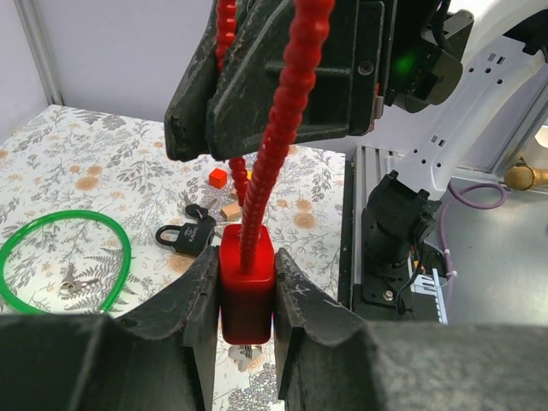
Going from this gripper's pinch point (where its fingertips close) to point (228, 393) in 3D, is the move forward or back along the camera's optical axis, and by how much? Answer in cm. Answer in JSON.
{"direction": "forward", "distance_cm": 27.3}

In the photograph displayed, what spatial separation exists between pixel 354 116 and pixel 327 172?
0.608m

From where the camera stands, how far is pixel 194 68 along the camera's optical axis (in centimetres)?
10.3

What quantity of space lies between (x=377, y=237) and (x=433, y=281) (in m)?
0.115

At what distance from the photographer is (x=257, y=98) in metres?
0.107

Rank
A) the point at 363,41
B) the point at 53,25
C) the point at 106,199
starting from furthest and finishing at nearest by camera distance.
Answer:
1. the point at 53,25
2. the point at 106,199
3. the point at 363,41

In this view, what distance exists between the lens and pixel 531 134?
0.740 metres

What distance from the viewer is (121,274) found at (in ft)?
1.688

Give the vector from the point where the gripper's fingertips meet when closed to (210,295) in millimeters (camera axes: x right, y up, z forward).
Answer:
(-6, -5, -48)

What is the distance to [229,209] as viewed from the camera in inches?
24.89

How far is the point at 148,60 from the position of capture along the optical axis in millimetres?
778

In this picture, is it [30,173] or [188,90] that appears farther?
[30,173]

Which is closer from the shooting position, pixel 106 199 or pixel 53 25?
pixel 106 199

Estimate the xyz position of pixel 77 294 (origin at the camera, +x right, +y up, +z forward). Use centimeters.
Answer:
(-27.4, -12.3, 49.2)

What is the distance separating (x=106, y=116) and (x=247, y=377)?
0.679 meters

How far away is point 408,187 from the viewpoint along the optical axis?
19.24 inches

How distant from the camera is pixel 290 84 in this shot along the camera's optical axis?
0.207ft

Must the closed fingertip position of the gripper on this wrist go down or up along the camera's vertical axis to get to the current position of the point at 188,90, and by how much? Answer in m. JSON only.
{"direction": "up", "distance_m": 0.051}

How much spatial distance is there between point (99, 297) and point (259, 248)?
452 mm

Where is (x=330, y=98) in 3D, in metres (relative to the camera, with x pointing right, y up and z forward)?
(0.022, 0.042, 0.146)

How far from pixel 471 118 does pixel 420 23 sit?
244mm

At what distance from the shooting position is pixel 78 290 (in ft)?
1.625

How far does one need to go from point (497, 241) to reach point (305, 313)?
0.689 meters

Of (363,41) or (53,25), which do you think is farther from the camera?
(53,25)

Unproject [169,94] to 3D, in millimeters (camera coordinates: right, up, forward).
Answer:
(-237, 251, 822)

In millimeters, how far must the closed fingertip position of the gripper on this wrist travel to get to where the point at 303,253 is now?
449

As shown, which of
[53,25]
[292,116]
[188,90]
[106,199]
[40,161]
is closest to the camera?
[292,116]
